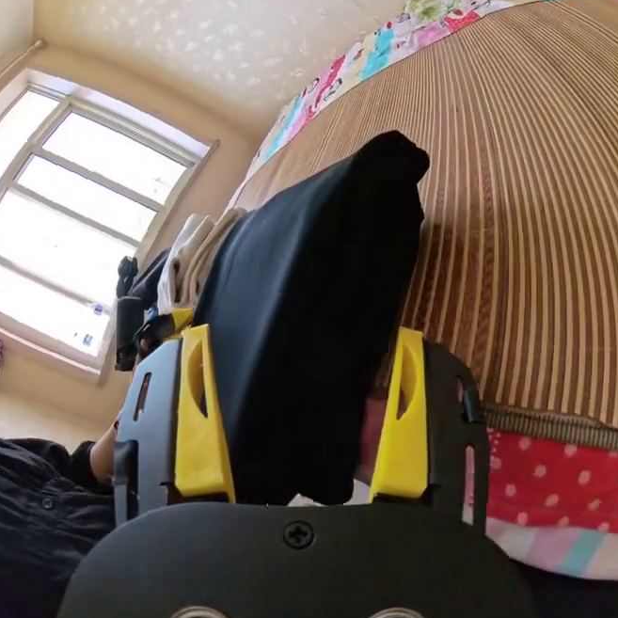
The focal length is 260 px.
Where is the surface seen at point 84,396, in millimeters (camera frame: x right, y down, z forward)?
(-1289, 474, 1109)

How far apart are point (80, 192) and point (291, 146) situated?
4.937ft

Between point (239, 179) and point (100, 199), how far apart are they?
955mm

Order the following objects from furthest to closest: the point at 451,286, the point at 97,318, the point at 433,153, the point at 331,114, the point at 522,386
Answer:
the point at 97,318 > the point at 331,114 > the point at 433,153 > the point at 451,286 > the point at 522,386

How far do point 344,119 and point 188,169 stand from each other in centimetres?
160.4

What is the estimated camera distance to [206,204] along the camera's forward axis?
1.53 metres

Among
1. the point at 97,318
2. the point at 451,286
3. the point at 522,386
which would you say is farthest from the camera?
the point at 97,318

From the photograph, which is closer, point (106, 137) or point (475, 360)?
point (475, 360)

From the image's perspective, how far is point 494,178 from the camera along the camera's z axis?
0.18 m

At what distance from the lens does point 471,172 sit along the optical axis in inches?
7.77

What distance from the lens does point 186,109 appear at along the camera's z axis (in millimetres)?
1424

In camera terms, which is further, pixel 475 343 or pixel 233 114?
pixel 233 114

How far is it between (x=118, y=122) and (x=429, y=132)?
214.7 centimetres

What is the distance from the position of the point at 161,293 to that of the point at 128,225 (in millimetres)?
1270

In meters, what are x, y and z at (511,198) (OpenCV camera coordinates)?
(0.154, -0.086, 0.158)

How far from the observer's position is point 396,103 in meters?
0.37

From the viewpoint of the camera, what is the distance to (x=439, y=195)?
219mm

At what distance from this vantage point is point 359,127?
437 mm

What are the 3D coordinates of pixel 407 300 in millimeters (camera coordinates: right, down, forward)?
(78, -7, 199)

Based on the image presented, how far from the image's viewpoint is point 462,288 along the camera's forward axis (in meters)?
0.17

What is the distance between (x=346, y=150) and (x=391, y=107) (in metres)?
0.12

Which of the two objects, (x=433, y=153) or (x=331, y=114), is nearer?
(x=433, y=153)

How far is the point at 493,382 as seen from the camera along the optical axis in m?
0.12
